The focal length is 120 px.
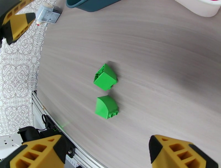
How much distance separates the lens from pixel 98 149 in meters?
0.26

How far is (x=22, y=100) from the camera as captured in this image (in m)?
0.50

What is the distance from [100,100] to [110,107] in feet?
0.07

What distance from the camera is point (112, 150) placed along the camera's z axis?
0.23 meters

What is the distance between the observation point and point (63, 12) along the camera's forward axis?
1.071 ft

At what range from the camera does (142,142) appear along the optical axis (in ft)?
0.62

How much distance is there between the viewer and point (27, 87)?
503 mm

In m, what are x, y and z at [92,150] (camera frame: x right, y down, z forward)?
(-0.047, 0.172, 0.270)

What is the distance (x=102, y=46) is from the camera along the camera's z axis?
0.756 ft

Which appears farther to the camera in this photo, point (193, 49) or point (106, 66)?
point (106, 66)

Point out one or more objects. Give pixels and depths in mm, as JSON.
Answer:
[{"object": "green sloped plastic brick", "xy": [105, 76], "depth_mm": 197}]

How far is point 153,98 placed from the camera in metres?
0.17

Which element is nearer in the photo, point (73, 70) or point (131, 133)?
point (131, 133)

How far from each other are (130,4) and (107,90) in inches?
7.11

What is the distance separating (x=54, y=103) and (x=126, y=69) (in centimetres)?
28.7

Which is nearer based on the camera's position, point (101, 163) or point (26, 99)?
point (101, 163)

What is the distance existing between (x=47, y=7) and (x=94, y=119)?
0.38 metres

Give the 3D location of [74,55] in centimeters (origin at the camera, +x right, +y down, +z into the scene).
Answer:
(-9.3, -7.8, 28.7)
